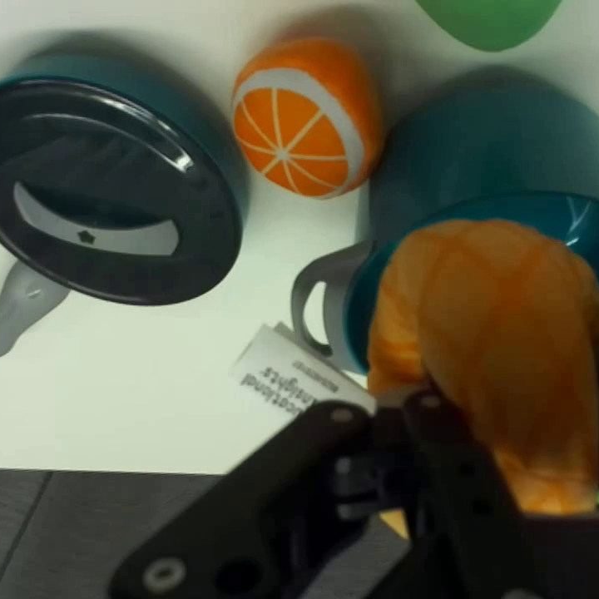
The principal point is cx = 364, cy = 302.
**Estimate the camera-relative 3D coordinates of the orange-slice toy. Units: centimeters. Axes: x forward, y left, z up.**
(19.9, 2.0, 6.0)

